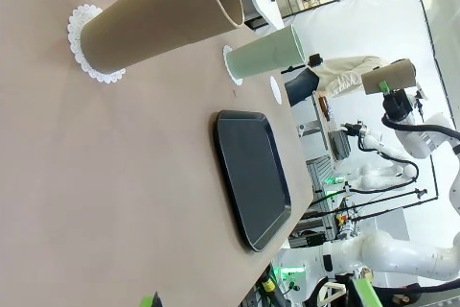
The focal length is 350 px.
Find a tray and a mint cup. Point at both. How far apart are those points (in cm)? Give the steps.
Tray: pixel (251, 177), depth ≈ 70.1 cm
Mint cup: pixel (267, 54), depth ≈ 70.0 cm
Difference across the image ≈ 25.9 cm
Depth difference = 70.1 - 70.0 = 0.1 cm
Straight-line distance = √(difference across the image² + depth difference²) = √(25.9² + 0.1²) = 25.9 cm
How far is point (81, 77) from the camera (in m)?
0.304
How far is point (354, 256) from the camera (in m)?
1.026
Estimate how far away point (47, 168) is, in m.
0.245
